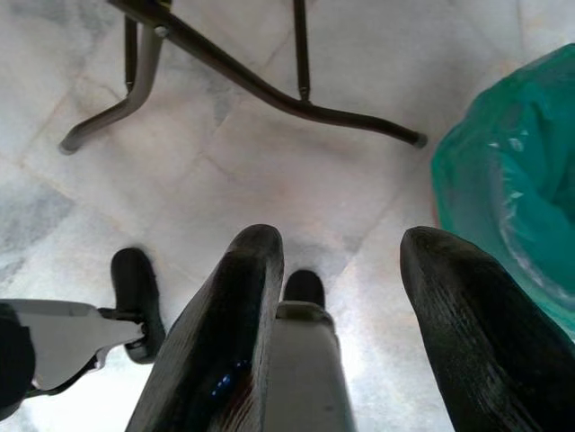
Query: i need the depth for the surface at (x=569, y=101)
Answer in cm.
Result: 36.7 centimeters
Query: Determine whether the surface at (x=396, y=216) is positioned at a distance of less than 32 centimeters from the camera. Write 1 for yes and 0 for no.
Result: 0
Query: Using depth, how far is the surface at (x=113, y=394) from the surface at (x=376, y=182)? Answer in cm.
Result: 59.0 centimeters
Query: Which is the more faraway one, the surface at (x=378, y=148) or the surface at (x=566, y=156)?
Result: the surface at (x=378, y=148)
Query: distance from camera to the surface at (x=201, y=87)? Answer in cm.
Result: 65.2 centimeters
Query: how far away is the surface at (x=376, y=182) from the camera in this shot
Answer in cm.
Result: 63.4 centimeters
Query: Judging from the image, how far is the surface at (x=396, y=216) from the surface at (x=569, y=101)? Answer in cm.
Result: 30.5 centimeters
